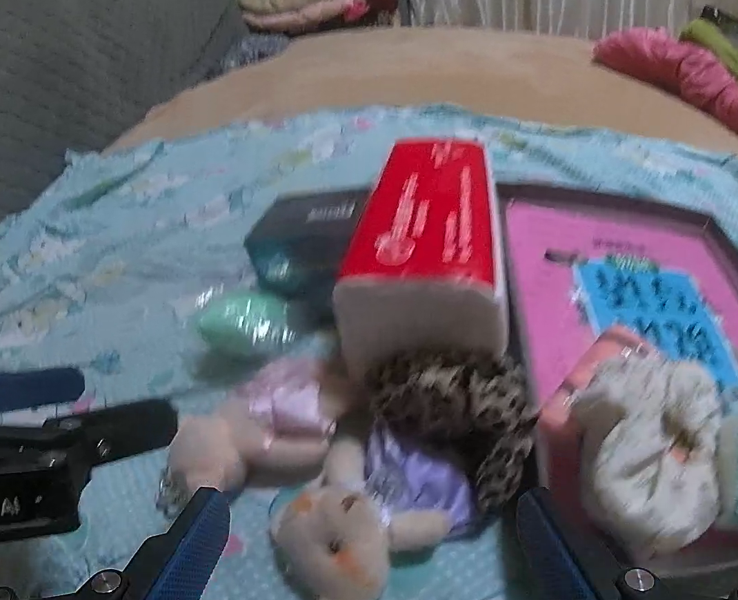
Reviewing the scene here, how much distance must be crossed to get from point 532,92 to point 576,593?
79.6 cm

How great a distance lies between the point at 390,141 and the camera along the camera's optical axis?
0.521 metres

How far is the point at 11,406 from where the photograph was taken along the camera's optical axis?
0.479 ft

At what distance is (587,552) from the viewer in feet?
0.231

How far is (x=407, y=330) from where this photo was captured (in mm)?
191

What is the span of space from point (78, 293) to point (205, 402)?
0.236 metres

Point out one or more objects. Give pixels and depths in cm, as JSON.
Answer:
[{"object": "red tissue pack", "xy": [426, 255], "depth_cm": 18.6}, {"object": "pink dress", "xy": [297, 409], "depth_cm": 19.7}, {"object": "leopard scrunchie", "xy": [454, 408], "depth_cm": 17.0}, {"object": "purple dress", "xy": [425, 484], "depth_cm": 17.1}, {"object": "dark tray", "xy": [719, 240], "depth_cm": 29.5}, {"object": "cream scrunchie", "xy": [652, 456], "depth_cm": 12.4}]

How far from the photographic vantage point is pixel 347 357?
20.9 cm

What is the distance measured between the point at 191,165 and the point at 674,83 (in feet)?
3.452

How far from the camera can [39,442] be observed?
0.084m

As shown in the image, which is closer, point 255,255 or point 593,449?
point 593,449

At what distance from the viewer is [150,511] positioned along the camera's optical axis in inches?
7.35

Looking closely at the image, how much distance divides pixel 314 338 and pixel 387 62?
34.63 inches

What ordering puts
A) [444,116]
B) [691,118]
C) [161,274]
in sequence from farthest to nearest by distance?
[691,118] → [444,116] → [161,274]

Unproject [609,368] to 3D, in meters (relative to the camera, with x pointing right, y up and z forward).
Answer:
(0.110, -0.027, 0.171)

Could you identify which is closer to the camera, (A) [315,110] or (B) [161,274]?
(B) [161,274]

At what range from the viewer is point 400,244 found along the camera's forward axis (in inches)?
7.67

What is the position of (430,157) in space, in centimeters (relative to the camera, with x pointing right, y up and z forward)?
(4.0, 9.7, 27.4)
